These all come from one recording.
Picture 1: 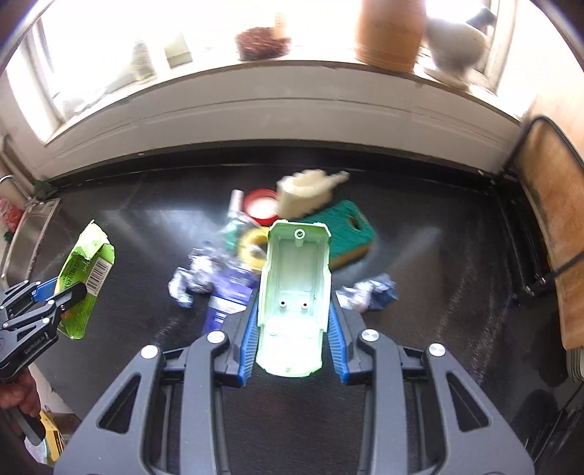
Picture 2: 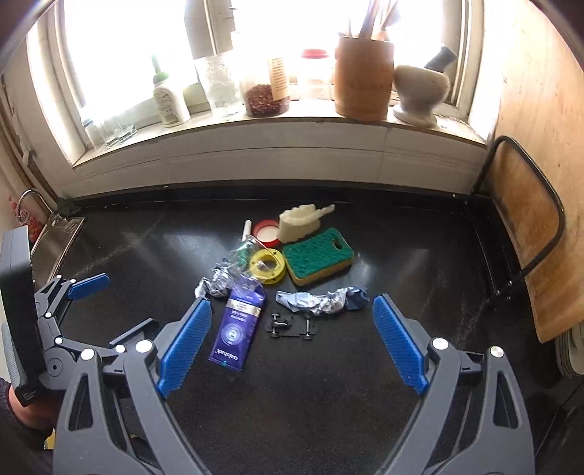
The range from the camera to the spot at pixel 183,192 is 475 mm.
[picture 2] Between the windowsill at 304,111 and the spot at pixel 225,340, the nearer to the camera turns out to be the spot at pixel 225,340.
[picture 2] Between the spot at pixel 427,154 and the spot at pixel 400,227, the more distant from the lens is the spot at pixel 400,227.
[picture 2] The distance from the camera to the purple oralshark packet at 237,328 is 294 mm.
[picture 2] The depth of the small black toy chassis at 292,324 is 301 mm.
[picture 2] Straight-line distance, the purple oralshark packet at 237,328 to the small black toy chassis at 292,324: 79 mm.
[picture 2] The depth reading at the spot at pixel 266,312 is 321 mm.
